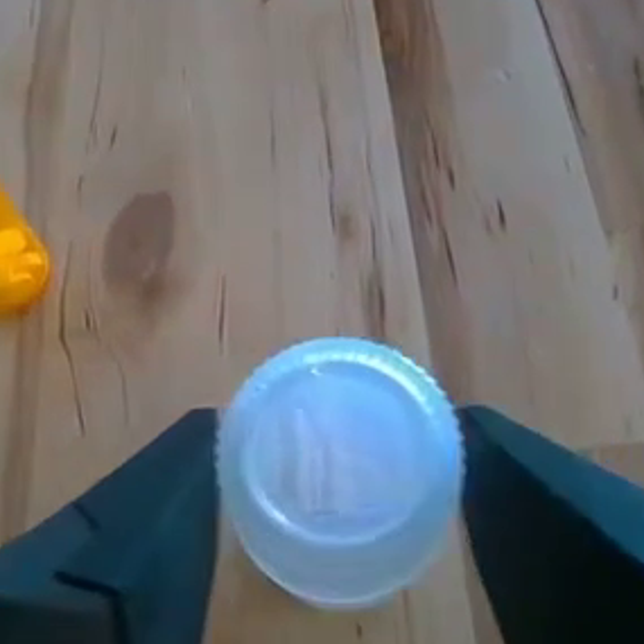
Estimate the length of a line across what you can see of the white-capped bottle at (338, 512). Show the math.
True size ≈ 3.6 cm
Edge pixels: (338, 337), (338, 608)
Apparent size = 608 − 337 = 271 px
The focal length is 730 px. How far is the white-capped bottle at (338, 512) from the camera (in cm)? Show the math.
Depth = focal length × true size / apparent size = 730 × 3.6 / 271 = 9.7 cm
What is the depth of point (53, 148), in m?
0.191
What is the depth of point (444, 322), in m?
0.161
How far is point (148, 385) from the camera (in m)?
0.160
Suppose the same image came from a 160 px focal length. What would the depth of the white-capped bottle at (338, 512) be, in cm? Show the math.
Depth = focal length × true size / apparent size = 160 × 3.6 / 271 = 2.1 cm
